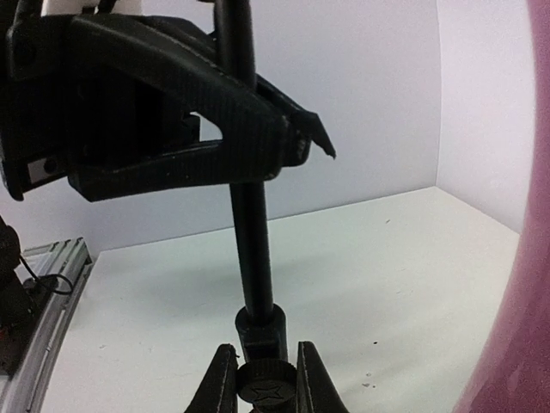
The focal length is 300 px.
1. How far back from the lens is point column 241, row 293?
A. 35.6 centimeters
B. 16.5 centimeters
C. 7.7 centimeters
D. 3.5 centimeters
A.
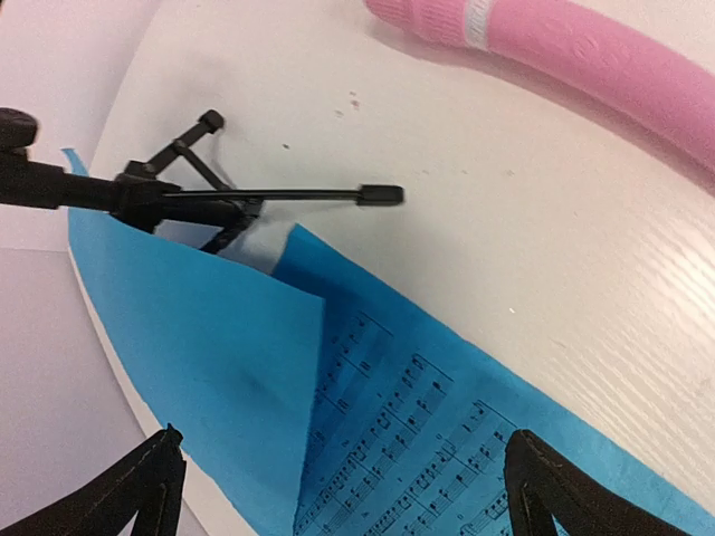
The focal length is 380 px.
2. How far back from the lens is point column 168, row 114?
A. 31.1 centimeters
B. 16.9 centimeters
A.
